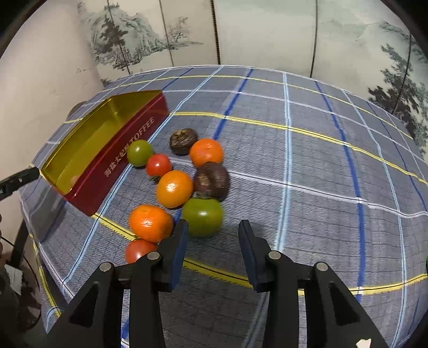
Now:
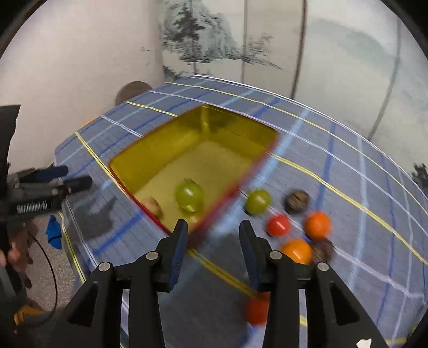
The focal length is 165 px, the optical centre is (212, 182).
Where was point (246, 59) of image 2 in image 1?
[171, 46]
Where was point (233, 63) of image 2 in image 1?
[161, 54]
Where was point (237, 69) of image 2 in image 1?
[166, 59]
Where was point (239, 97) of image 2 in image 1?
[152, 80]
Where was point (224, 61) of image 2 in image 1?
[152, 56]
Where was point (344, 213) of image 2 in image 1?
[255, 136]
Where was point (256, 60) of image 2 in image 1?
[179, 44]
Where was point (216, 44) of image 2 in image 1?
[141, 42]
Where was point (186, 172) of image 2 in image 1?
hidden
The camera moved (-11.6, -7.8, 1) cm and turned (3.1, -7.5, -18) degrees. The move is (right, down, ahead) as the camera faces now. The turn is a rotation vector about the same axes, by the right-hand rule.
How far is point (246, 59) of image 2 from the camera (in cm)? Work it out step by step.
Match in image 1: (171, 46)
Lens distortion: too large to triangulate
Depth ≈ 90.1 cm
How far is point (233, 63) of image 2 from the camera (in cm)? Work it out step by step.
Match in image 1: (161, 54)
Lens distortion: too large to triangulate
Depth ≈ 99.9 cm
